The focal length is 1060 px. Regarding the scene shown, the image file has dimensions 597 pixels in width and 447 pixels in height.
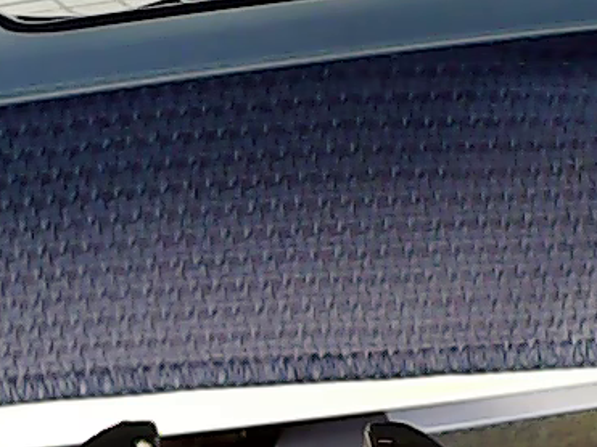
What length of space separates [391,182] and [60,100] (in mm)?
83

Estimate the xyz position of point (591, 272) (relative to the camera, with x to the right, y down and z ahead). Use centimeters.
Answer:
(7.1, 1.2, 25.6)

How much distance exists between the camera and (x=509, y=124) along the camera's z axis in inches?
9.97

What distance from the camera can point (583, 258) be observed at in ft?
0.838

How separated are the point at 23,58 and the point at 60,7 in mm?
33

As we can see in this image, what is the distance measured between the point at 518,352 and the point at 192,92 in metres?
0.102

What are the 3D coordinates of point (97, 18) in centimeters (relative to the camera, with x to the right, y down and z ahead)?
(-4.0, -4.1, 21.0)

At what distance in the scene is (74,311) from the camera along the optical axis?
257 mm

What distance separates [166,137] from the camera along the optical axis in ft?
0.837

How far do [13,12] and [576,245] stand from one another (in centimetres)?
14.2

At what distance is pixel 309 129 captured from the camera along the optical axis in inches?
10.01

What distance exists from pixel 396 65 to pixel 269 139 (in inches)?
1.39

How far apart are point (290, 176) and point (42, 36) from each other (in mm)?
70

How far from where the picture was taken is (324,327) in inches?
10.14

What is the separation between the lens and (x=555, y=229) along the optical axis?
10.04 inches

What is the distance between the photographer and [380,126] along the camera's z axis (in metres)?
0.254

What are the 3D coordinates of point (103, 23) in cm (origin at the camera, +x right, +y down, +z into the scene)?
(-3.9, -4.1, 21.3)

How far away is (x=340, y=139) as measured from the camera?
25.4 centimetres
